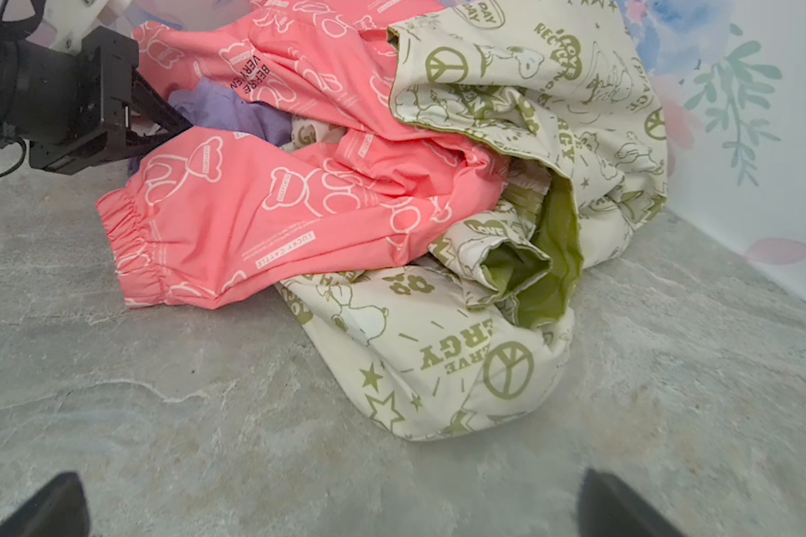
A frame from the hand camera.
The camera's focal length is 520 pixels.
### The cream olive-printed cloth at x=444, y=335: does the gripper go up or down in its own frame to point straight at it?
down

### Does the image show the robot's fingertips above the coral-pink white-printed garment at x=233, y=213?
no

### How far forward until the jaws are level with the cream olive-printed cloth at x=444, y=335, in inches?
6.4

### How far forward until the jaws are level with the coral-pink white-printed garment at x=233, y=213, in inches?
9.9

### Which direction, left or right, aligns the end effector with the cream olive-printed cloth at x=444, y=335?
right

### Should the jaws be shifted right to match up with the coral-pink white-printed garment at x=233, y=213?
no

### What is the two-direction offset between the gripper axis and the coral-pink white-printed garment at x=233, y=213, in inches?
left: 2.6, down: 3.0

